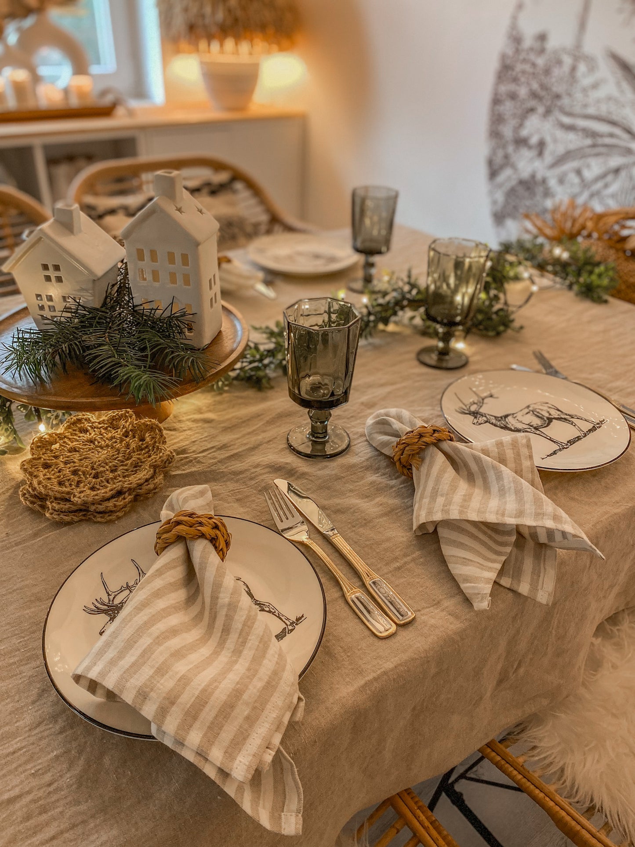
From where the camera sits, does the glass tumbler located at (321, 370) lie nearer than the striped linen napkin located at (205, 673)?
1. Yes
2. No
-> 2
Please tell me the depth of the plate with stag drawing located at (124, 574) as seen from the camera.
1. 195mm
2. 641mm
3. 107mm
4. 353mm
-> 2
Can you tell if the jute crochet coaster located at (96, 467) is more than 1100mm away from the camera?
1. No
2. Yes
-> 1
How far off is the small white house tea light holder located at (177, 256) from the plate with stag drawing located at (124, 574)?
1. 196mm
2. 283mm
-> 2
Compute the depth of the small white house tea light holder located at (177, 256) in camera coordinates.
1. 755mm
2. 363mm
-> 1
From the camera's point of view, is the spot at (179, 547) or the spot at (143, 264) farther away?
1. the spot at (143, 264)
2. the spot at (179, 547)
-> 1
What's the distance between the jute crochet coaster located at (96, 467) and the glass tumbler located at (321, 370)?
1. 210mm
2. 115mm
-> 1
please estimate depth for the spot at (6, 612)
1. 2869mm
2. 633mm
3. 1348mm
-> 2
